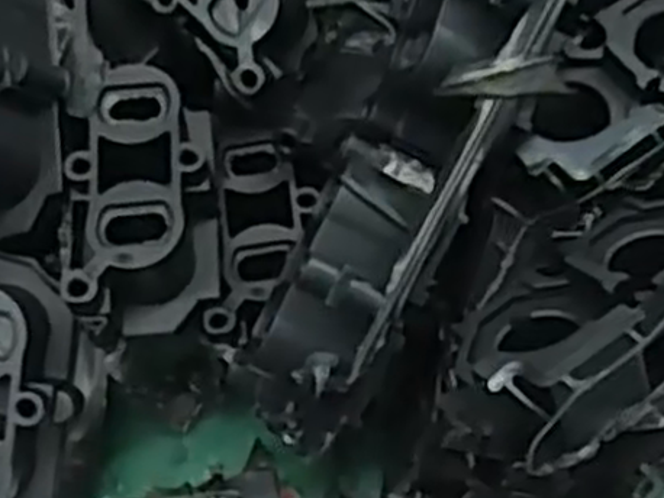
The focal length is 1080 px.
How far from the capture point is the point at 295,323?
348 millimetres

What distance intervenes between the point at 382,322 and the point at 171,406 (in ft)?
0.393

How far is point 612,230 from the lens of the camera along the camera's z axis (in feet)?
1.152

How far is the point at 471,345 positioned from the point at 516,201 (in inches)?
2.23

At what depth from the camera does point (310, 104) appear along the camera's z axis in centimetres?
41.4

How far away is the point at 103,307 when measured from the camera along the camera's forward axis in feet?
1.165

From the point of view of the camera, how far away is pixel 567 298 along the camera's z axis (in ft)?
1.099

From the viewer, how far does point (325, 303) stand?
1.128 feet

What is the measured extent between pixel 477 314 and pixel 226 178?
0.124 meters

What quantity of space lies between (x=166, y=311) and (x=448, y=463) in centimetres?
11.1

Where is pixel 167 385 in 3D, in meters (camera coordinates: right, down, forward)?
(-0.062, 0.052, 0.408)

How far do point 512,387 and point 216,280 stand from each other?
127 millimetres

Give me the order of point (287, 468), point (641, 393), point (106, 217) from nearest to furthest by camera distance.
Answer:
point (641, 393) → point (106, 217) → point (287, 468)

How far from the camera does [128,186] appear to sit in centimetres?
36.2

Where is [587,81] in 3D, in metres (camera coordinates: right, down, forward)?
(0.090, -0.059, 0.383)

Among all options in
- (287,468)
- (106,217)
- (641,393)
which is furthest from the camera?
(287,468)

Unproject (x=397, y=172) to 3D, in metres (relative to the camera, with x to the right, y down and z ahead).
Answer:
(0.022, -0.025, 0.361)

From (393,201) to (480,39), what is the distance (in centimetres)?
5.9

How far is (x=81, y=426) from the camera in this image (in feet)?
1.280

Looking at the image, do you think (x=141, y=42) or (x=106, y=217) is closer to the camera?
(x=106, y=217)

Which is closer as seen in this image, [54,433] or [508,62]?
[508,62]

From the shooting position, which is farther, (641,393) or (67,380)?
(67,380)

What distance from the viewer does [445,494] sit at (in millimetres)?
358
